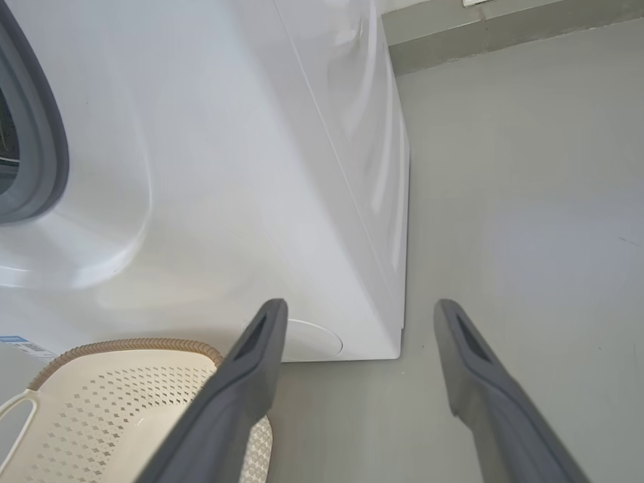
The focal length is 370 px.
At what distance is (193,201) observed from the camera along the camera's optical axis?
0.835 feet

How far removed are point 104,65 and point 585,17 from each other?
0.872 m

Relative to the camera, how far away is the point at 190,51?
17.4 centimetres

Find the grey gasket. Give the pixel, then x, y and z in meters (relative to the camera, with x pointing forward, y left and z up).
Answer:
(51,152), at (0.267, 0.186, 0.061)

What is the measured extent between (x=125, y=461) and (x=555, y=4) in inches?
41.63

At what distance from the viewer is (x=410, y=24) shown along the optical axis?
84.2cm

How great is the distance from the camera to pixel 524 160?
548mm

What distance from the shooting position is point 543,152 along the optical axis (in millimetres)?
544

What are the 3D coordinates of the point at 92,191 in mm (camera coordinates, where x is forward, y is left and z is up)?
(293, 173, 38)

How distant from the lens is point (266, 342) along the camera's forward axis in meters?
0.090

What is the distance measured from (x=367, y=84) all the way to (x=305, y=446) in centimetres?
39.8

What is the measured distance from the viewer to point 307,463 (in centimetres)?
40.0

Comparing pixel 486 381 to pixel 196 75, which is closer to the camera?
pixel 486 381

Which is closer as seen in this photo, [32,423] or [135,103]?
[135,103]

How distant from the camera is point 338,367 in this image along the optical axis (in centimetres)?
45.6

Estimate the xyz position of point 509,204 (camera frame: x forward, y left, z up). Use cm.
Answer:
(50.7, -26.5, 5.2)

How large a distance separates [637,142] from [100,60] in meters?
0.631

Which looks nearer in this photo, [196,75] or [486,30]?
[196,75]
